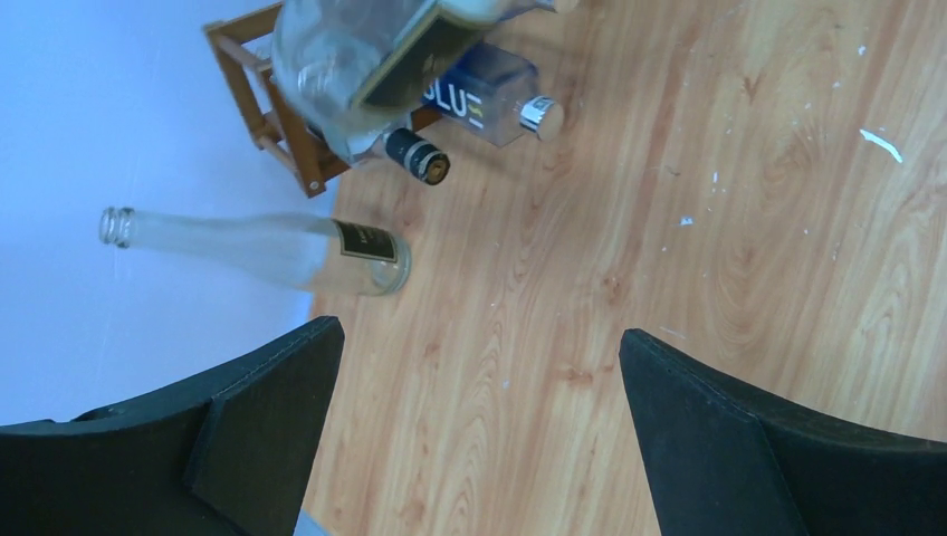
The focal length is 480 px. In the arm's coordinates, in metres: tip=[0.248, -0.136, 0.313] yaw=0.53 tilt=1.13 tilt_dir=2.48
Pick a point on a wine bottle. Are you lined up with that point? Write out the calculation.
Wine bottle: at (270, 245)
Spot straight below the gripper: (716, 337)
Error right in the picture ≈ -0.343 m
Error up in the picture ≈ 0.079 m
Picture right, in the arm's axes = (cos(yaw), sin(yaw)) = (cos(0.53), sin(0.53)) = (0.863, 0.506)
Picture up, in the arm's axes = (-sin(yaw), cos(yaw)) = (-0.506, 0.863)
Move = error right × picture right + error up × picture up = -0.343 × (0.863, 0.506) + 0.079 × (-0.506, 0.863) = (-0.336, -0.105) m
New position = tip + move = (0.248, -0.136) + (-0.336, -0.105) = (-0.088, -0.241) m
Length of the move = √((-0.336)² + (-0.105)²) = 0.352 m
Lined up (within 0.02 m)? 0.352 ≥ 0.02, so no
